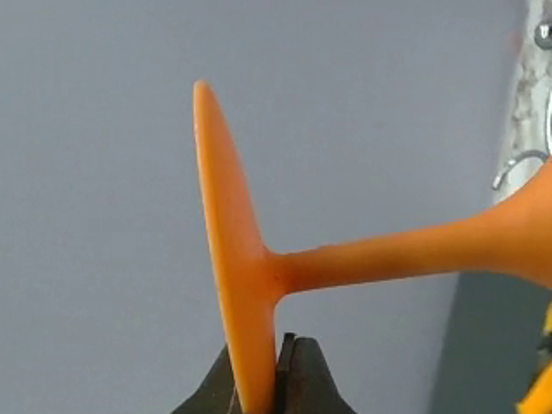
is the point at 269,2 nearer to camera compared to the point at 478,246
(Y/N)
N
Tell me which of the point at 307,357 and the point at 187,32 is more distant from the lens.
the point at 187,32
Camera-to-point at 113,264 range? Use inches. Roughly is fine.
25 inches
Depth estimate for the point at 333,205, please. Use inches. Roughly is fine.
29 inches
